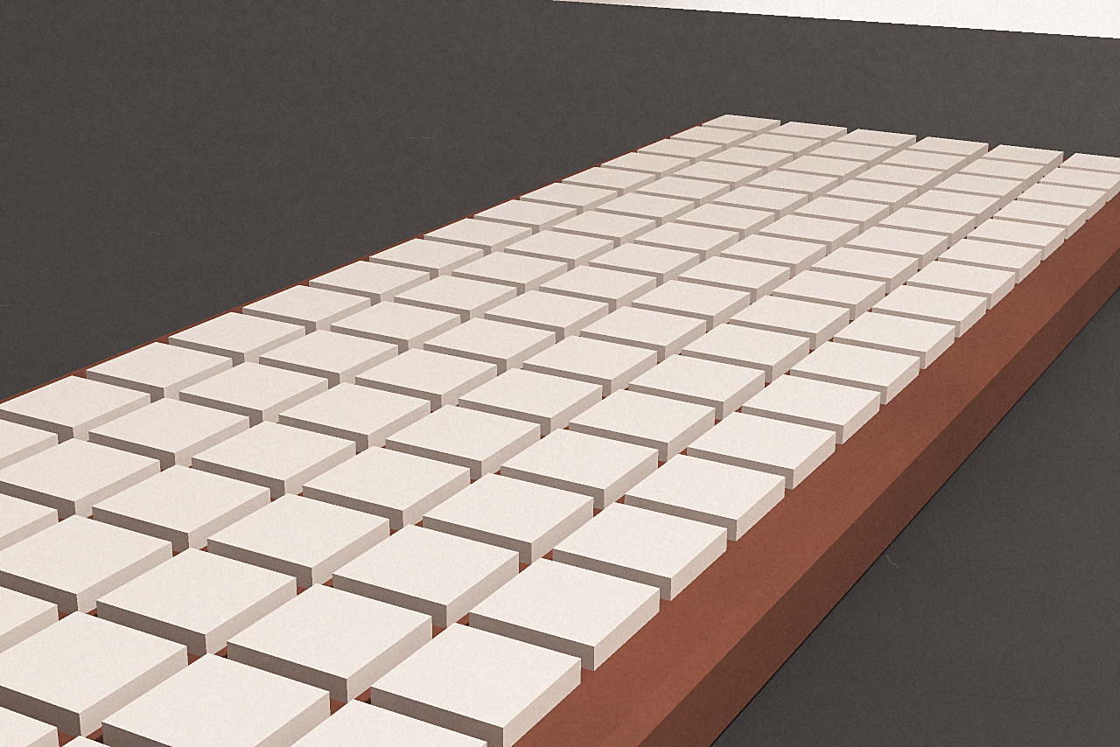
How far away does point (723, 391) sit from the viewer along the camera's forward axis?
0.848ft

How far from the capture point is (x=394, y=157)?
0.49 m

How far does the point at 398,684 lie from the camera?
0.17 m

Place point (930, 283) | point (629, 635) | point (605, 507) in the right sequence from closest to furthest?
1. point (629, 635)
2. point (605, 507)
3. point (930, 283)

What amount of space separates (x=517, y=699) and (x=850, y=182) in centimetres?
24.2

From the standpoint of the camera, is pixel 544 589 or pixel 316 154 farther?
pixel 316 154

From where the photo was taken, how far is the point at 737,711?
19.9 centimetres

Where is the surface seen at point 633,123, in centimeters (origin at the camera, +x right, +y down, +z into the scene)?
(2.3, -7.9, 53.9)

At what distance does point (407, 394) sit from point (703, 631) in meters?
0.08

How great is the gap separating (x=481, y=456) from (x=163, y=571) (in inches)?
2.01

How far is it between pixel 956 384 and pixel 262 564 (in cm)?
12.1

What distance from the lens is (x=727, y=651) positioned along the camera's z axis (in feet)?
0.63

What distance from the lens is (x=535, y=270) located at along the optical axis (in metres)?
0.32

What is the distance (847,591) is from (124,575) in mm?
97

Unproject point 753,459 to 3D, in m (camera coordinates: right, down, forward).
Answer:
(0.027, 0.012, 0.233)

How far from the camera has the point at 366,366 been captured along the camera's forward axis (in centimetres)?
27.1

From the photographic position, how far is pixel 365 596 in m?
0.20

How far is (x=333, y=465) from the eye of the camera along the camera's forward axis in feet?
0.77

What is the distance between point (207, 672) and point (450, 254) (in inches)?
6.42

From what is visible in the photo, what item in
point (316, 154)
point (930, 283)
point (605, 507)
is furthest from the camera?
point (316, 154)

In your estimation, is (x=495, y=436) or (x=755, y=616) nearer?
(x=755, y=616)

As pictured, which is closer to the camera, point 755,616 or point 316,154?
point 755,616

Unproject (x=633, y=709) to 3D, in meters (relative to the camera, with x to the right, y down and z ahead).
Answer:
(0.008, 0.035, 0.177)
